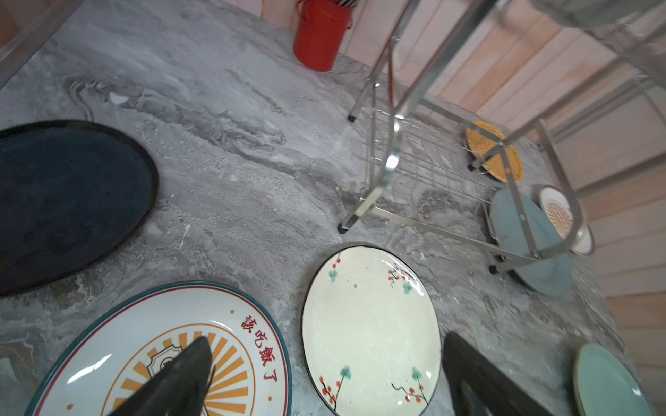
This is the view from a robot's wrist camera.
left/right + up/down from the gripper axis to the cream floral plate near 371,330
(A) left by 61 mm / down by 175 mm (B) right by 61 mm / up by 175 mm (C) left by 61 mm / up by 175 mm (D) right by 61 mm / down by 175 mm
D
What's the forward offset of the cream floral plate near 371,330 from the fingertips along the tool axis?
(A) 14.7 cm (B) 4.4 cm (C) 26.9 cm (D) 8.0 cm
A
